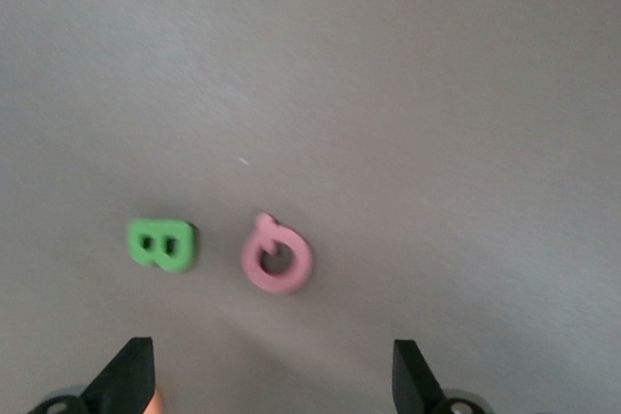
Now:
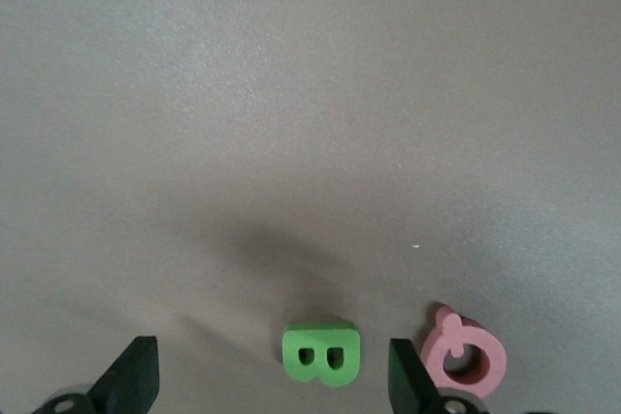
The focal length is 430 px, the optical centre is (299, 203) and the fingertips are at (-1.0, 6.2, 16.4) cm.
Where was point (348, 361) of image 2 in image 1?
[181, 251]
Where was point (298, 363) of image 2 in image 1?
[140, 248]
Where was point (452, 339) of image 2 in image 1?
[267, 238]
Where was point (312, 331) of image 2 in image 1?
[153, 222]
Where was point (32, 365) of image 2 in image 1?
out of view
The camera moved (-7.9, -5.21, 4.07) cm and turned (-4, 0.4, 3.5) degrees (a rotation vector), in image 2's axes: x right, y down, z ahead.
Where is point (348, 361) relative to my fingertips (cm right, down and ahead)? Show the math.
Match in image 1: (181, 251)
Lens distortion: small
With the camera's turn undone = (181, 251) rotated by (4, -0.4, -3.5) degrees = (181, 228)
Shift in x = 181 - 348 = -167 px
Pixels from centre = 181 - 299 = -118 px
Depth = (focal length * move right - pixels from centre * move ahead) / shift = (430 * (-7.9) - (-118) * 4.07) / (-167) = (-3397 - (-480.26)) / (-167) = -2916.74 / (-167) = 17.5 cm
Right of the camera = (x - centre x) * depth / focal length = (348 - 299) * 17.5 / 430 = 2.0 cm
Down from the camera = (y - centre y) * depth / focal length = (361 - 203) * 17.5 / 430 = 6.4 cm
Offset = (right, down, depth) - fingertips = (2.0, 6.4, 17.5) - (-1.0, 6.2, 16.4) = (3.0, 0.2, 1.1) cm
Would closing now pinch that exact spot? maybe
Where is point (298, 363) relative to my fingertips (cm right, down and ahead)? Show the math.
Match in image 1: (140, 248)
Lens distortion: small
With the camera's turn undone = (140, 248) rotated by (4, -0.4, -3.5) degrees = (140, 228)
Shift in x = 140 - 298 = -158 px
Pixels from centre = 140 - 299 = -159 px
Depth = (focal length * move right - pixels from centre * move ahead) / shift = (430 * (-7.9) - (-159) * 4.07) / (-158) = (-3397 - (-647.13)) / (-158) = -2749.87 / (-158) = 17.4 cm
Right of the camera = (x - centre x) * depth / focal length = (298 - 299) * 17.4 / 430 = 0.0 cm
Down from the camera = (y - centre y) * depth / focal length = (363 - 203) * 17.4 / 430 = 6.5 cm
Offset = (right, down, depth) - fingertips = (0.0, 6.5, 17.4) - (-1.0, 6.2, 16.4) = (1.0, 0.3, 1.0) cm
Would closing now pinch that exact spot? maybe
